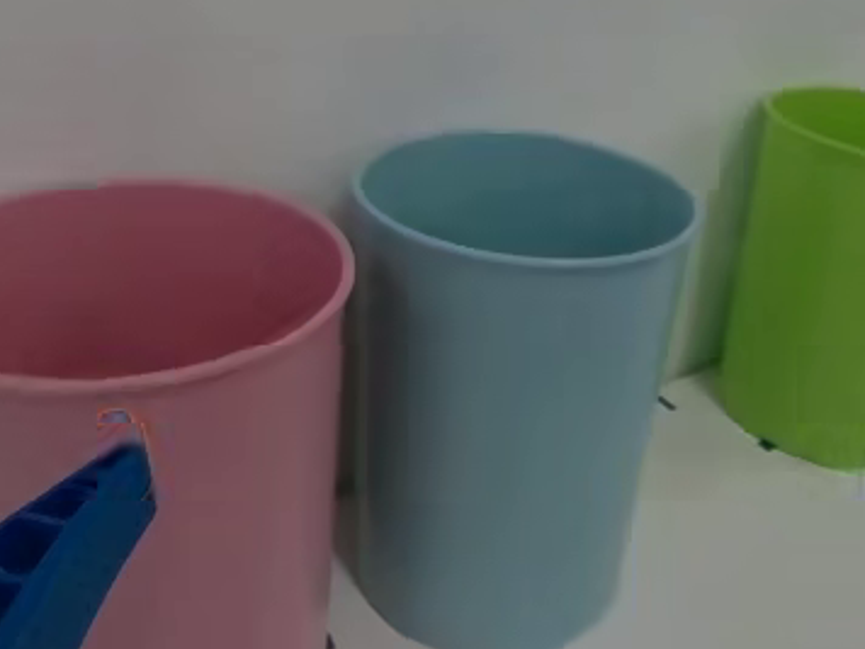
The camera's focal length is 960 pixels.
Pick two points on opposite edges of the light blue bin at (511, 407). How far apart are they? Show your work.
Physical span: about 26.8 cm
Edge pixels: (433, 647), (539, 135)
Span in pixels = sqrt((539 - 433)^2 + (647 - 135)^2) = 523 px
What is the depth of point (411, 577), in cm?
46.5
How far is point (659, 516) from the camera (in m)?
0.580
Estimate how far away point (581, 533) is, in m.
0.459
